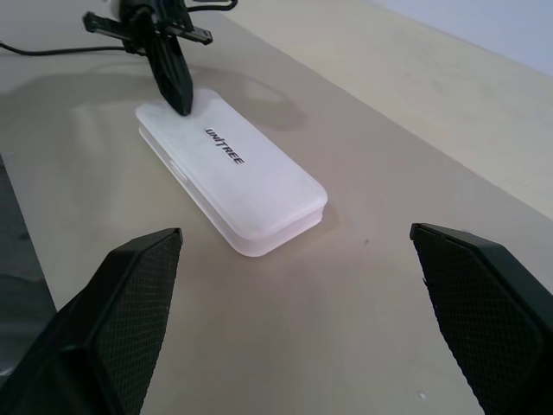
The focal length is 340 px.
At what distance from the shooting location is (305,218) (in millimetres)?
261

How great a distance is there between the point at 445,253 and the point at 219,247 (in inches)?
7.39

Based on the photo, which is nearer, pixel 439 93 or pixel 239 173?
pixel 239 173

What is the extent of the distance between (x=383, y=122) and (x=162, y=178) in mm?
262

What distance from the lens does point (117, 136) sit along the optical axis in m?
0.329

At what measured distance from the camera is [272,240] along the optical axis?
0.249m

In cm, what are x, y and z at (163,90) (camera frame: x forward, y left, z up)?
(32.2, 10.2, 11.1)

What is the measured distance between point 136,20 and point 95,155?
12.6 centimetres

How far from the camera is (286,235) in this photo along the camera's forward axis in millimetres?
257

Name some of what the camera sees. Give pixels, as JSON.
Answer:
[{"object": "case", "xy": [251, 187]}]

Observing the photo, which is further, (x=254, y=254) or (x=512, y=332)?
(x=254, y=254)

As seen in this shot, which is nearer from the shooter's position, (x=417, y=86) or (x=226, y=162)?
(x=226, y=162)

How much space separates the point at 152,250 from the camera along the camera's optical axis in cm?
7.9

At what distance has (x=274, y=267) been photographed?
24.4 centimetres

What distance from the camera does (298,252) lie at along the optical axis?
0.257 metres

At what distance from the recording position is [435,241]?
8.8 cm

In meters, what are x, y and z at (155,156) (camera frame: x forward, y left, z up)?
(0.312, 0.107, 0.047)
